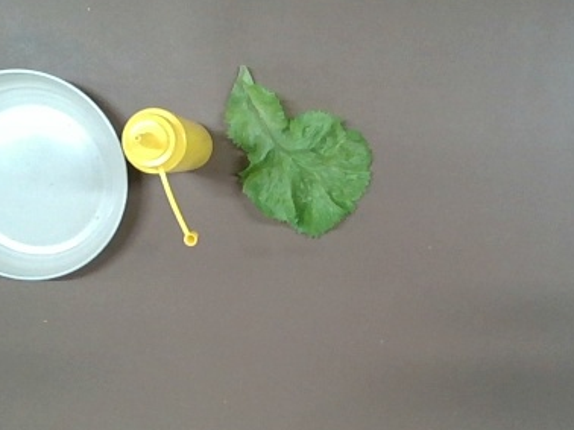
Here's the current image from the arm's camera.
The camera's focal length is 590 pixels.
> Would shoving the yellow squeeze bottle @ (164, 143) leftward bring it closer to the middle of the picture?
no
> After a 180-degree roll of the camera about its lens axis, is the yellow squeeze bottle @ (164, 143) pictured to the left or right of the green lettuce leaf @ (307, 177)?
right
